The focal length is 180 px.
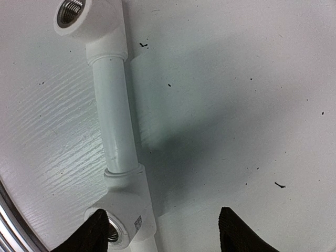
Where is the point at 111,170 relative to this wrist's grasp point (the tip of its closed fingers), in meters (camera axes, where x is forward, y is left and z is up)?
(0.040, 0.043, 0.017)

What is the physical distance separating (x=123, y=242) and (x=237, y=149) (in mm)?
130

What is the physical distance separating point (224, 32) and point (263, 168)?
0.147 m

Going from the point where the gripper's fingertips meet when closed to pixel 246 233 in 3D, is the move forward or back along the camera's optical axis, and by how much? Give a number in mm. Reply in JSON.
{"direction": "back", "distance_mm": 29}

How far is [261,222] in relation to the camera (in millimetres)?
177

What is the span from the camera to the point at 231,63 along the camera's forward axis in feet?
0.523

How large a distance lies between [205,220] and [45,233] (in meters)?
0.187

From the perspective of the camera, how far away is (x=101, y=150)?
156mm

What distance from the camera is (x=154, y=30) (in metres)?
0.151

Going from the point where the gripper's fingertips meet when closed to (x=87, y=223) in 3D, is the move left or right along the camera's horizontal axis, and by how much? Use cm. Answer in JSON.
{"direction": "left", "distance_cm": 3.9}

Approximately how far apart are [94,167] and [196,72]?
12.8cm

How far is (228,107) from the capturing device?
0.533 ft

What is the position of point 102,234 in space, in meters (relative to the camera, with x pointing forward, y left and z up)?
(0.081, 0.033, -0.058)

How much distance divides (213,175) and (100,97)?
0.124 meters

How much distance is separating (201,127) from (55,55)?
0.513 feet

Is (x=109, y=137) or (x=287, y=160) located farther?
(x=287, y=160)

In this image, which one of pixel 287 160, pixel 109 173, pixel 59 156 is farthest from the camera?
pixel 287 160

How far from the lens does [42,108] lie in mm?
148

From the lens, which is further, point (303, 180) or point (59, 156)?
point (303, 180)

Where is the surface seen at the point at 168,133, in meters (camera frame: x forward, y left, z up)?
(0.160, -0.004, -0.006)

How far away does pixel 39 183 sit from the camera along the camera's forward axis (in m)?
0.153

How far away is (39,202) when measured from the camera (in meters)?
0.155

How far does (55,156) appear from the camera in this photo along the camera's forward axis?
15.3 centimetres

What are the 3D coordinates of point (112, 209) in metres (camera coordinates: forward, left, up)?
(0.106, 0.034, -0.054)

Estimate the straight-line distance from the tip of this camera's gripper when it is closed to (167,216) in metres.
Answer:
0.082

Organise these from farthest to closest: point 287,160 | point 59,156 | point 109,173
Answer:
point 287,160 → point 59,156 → point 109,173

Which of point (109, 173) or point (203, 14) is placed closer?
point (109, 173)
